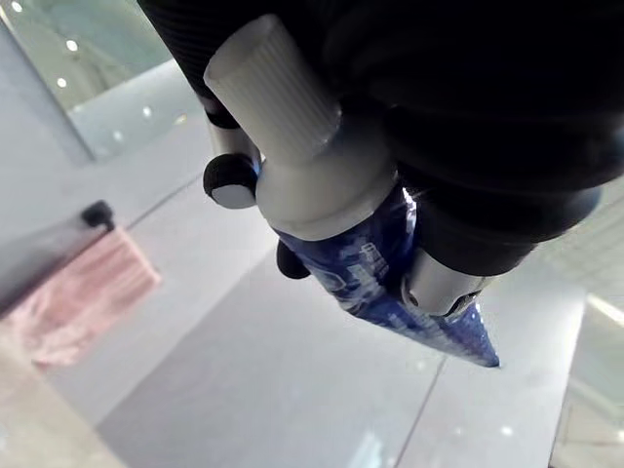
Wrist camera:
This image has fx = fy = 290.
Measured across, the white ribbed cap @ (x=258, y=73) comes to 20 mm.
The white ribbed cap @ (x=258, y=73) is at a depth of 59 mm.
